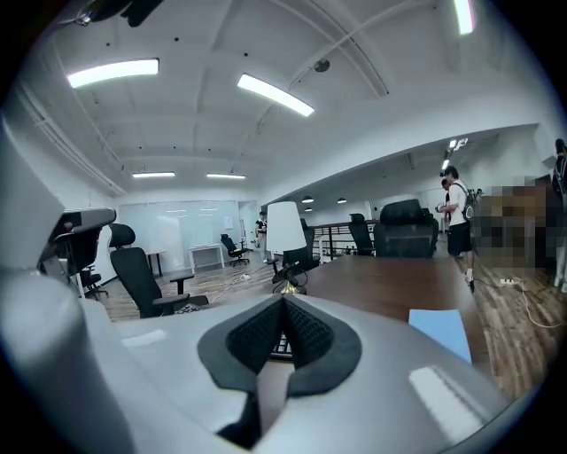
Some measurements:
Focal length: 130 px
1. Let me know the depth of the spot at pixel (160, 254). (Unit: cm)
355.7 centimetres.
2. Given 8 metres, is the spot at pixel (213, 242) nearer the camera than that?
Yes.
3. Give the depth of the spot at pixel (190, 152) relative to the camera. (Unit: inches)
133.9 inches.
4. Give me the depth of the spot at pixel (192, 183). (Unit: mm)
4385 millimetres.
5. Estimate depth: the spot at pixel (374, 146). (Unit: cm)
211.7 centimetres.
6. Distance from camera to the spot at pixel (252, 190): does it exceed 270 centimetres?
Yes.
